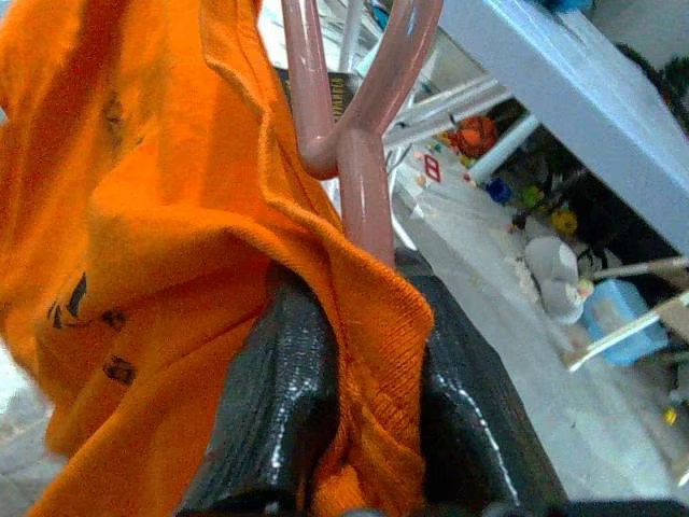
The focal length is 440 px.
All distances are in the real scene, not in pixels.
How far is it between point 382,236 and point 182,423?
0.068 metres

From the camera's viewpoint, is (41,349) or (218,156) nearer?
(218,156)

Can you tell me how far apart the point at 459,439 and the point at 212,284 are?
6.6 cm

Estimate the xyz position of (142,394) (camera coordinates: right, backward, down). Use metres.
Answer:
(-0.048, -0.105, 0.034)

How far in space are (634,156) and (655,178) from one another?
0.028 m

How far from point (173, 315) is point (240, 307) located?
2.2 cm

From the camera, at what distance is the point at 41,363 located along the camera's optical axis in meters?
0.181

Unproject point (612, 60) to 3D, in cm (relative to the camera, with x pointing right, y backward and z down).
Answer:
(43.6, -70.1, -31.2)

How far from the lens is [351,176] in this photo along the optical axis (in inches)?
2.79

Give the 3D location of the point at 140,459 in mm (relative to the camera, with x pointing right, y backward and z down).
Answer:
(-49, -106, 50)

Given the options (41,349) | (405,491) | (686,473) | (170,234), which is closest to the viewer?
(405,491)

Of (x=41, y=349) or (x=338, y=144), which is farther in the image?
(x=41, y=349)

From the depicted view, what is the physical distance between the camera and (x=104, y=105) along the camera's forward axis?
21.3cm

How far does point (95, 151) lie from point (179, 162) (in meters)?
0.125

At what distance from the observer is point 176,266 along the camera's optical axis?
97 millimetres

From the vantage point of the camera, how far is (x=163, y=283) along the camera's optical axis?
10.3cm

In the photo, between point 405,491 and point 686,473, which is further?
point 686,473

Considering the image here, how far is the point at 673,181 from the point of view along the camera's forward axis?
0.396 metres

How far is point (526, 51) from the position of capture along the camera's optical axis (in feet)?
1.288

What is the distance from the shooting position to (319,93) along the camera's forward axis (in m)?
0.091

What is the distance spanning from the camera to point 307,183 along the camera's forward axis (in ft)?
0.278

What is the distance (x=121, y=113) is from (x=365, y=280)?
0.186 m

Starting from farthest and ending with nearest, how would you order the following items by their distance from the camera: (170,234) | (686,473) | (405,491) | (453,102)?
(686,473), (453,102), (170,234), (405,491)
